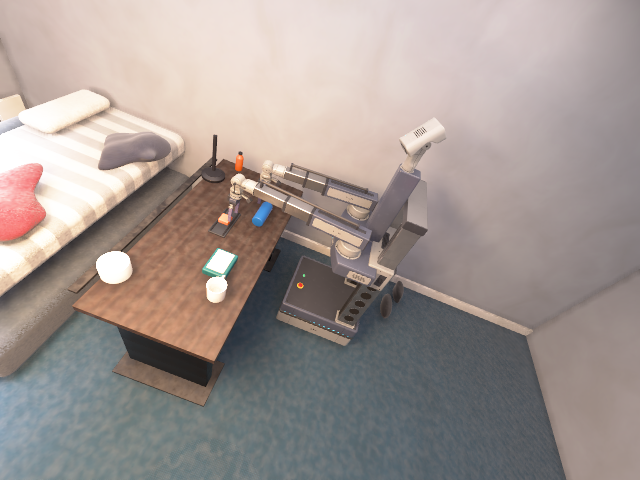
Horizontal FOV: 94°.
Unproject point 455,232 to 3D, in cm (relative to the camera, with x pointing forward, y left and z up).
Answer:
(231.0, -105.1, 5.8)

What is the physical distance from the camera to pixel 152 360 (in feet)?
5.558

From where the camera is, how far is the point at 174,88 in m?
2.092

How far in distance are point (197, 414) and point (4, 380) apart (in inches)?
38.97

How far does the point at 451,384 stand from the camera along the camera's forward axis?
228.6 cm

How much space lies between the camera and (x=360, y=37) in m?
1.629

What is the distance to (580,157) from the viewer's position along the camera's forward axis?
1.753 m

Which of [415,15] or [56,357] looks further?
[56,357]

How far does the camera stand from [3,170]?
64.77 inches

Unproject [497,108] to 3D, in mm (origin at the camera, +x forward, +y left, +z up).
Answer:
(1692, -1008, 747)

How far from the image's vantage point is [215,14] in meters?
1.727

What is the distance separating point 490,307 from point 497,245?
30.45 inches

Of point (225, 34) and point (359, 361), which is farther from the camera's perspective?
point (359, 361)

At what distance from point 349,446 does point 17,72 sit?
364.4 cm

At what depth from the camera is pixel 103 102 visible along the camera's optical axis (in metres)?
2.195

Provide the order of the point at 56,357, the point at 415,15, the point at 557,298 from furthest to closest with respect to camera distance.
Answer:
the point at 557,298 → the point at 56,357 → the point at 415,15

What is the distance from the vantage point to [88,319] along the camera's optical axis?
1852mm

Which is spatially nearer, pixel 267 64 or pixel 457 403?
pixel 267 64

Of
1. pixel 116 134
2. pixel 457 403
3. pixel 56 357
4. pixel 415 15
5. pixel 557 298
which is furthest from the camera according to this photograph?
pixel 557 298

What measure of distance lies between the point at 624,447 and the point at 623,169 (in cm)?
168.9

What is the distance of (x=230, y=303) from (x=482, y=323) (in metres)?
2.445

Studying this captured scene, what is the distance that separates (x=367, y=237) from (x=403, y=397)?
1.325 m

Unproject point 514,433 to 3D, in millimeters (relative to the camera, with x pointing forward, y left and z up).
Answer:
(2172, -1419, -1411)
